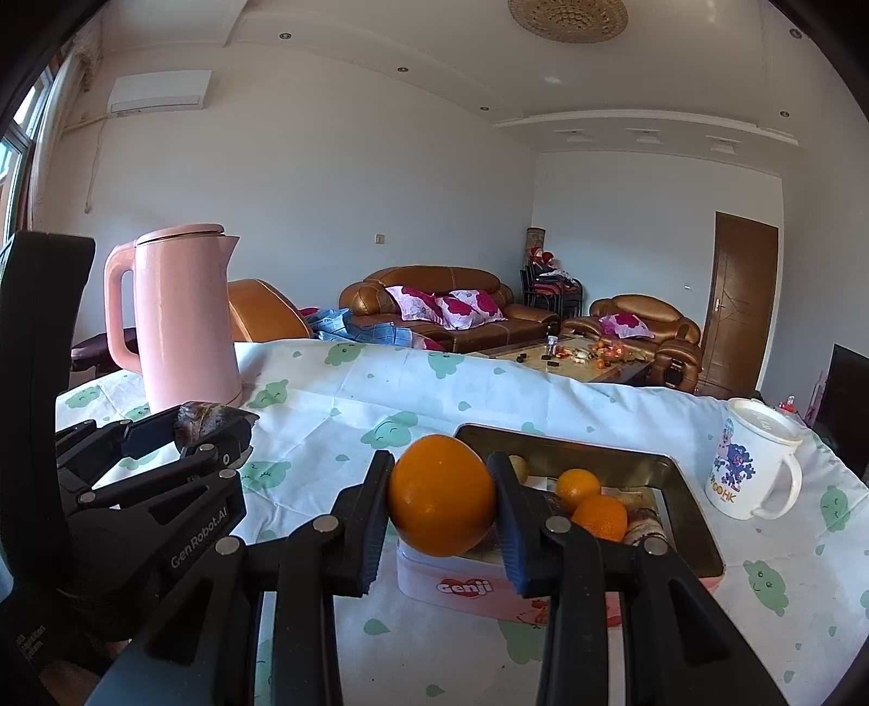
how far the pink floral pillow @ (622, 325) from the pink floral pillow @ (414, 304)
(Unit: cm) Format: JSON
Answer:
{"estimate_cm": 216.4}
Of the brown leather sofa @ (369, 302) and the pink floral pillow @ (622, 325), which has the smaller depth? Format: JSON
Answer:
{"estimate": "brown leather sofa"}
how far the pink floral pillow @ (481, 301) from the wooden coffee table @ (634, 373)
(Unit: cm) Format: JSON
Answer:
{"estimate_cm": 170.6}
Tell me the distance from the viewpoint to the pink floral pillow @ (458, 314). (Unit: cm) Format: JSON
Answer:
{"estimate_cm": 273.5}
